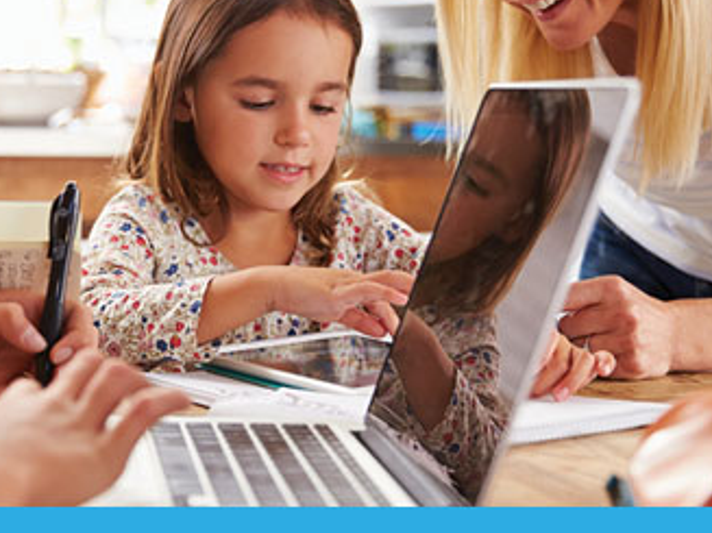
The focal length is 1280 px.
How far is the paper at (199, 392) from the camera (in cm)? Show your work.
Opposite edges: (146, 373), (250, 396)
Physical size ≈ 9.2 cm
Apparent size = sqrt((250 - 146)^2 + (396 - 373)^2) = 107 px
Distance = focal length * physical size / apparent size = 1280 * 9.2 / 107 = 110.1 cm
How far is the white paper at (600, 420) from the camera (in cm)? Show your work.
Opposite edges: (513, 425), (670, 405)
Physical size ≈ 12.2 cm
Apparent size = sqrt((670 - 513)^2 + (425 - 405)^2) = 158 px
Distance = focal length * physical size / apparent size = 1280 * 12.2 / 158 = 98.8 cm
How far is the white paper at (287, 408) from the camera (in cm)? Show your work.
Opposite edges: (215, 401), (366, 411)
Physical size ≈ 11.9 cm
Apparent size = sqrt((366 - 215)^2 + (411 - 401)^2) = 151 px
Distance = focal length * physical size / apparent size = 1280 * 11.9 / 151 = 100.9 cm
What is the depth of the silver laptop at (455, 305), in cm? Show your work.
Opposite edges: (635, 81), (214, 505)
Physical size ≈ 37.7 cm
Apparent size = sqrt((635 - 214)^2 + (505 - 81)^2) = 598 px
Distance = focal length * physical size / apparent size = 1280 * 37.7 / 598 = 80.7 cm
